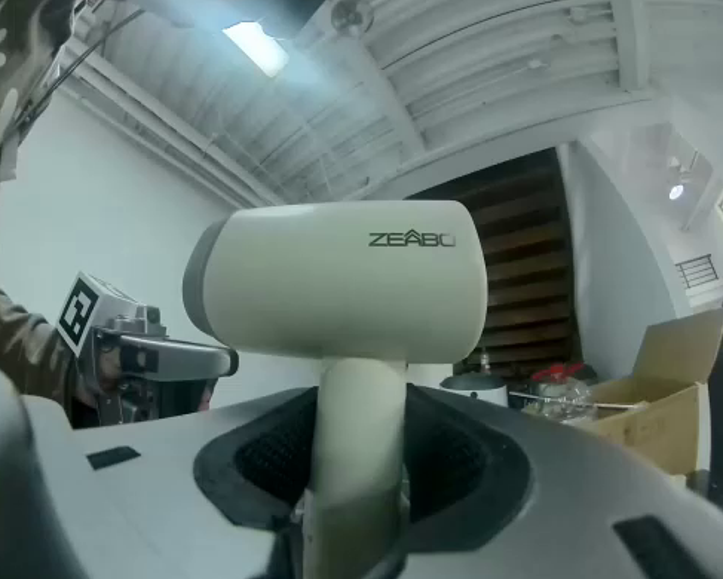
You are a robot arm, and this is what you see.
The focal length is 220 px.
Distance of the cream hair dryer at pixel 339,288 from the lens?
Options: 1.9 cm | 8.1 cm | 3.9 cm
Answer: 8.1 cm
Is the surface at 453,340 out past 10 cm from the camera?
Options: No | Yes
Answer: No
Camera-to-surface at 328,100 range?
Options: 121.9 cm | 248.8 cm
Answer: 121.9 cm
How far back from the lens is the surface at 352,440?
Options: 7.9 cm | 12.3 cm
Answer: 7.9 cm
